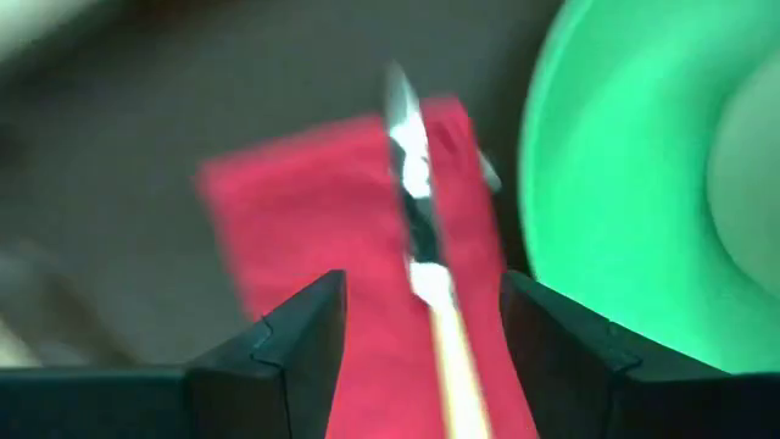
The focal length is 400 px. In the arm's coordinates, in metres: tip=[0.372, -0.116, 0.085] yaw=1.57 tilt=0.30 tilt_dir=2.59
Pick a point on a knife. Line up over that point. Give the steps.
Knife: at (419, 255)
Going straight down, the gripper lands at: (389, 250)
Gap right in the image ≈ 0.014 m
Gap up in the image ≈ -0.003 m
Image right, in the arm's axes = (cos(yaw), sin(yaw)) = (cos(1.57), sin(1.57)) = (0.001, 1.000)
Image up, in the arm's axes = (-sin(yaw), cos(yaw)) = (-1.000, 0.001)
Move = gap right × image right + gap up × image up = 0.014 × (0.001, 1.000) + (-0.003) × (-1.000, 0.001) = (0.003, 0.014) m
Target = tip + move = (0.372, -0.116) + (0.003, 0.014) = (0.375, -0.102) m
Distance to move = √(0.003² + 0.014²) = 0.014 m
Lined up to begin with (within 0.02 m)? 0.014 < 0.02, so yes
